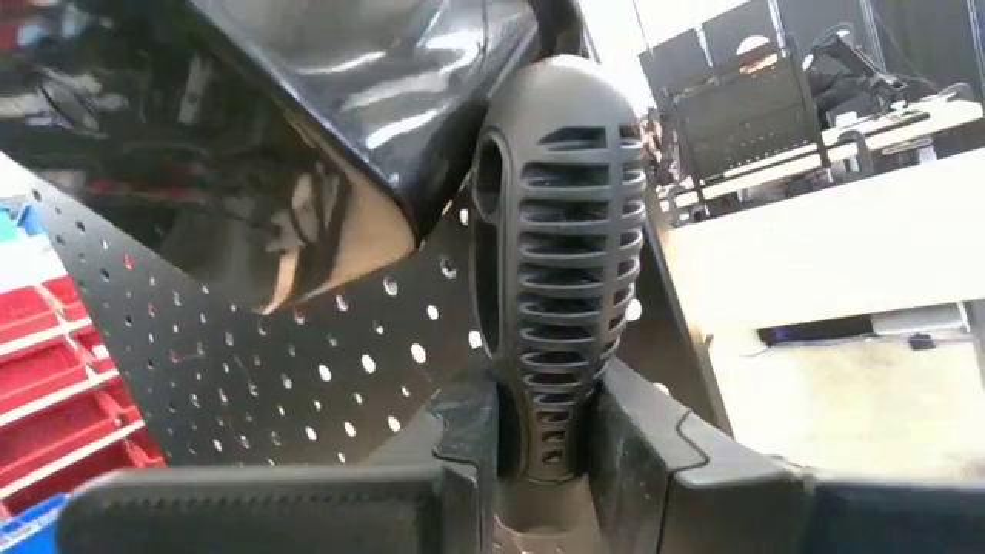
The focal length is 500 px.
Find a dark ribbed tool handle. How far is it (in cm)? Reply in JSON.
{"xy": [559, 179], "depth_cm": 7.1}
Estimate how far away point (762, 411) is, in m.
1.783
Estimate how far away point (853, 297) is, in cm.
63.0
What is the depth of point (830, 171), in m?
1.789
